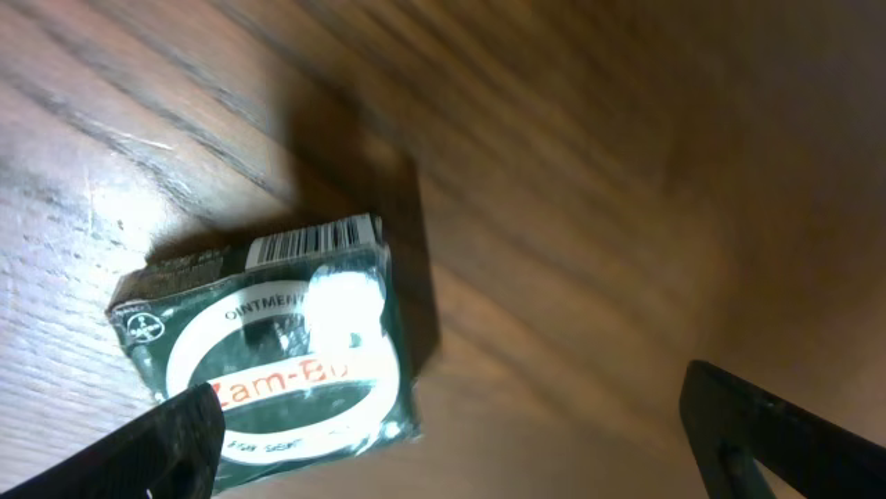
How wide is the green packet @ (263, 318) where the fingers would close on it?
6.1 centimeters
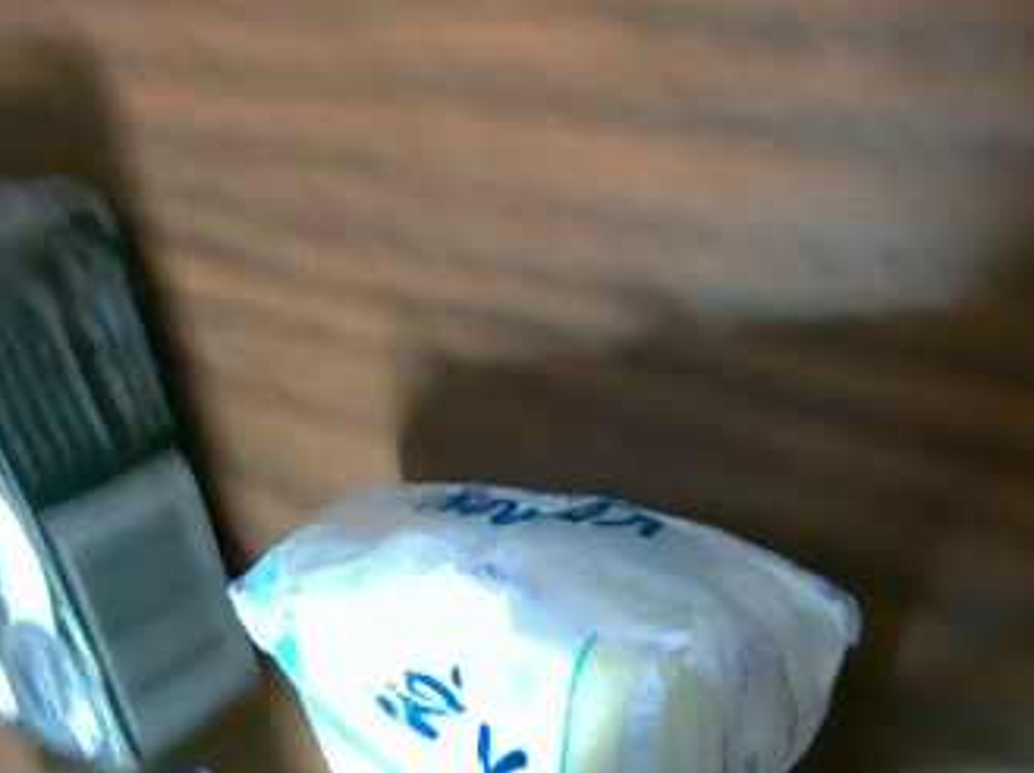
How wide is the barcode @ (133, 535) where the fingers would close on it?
1.6 centimeters
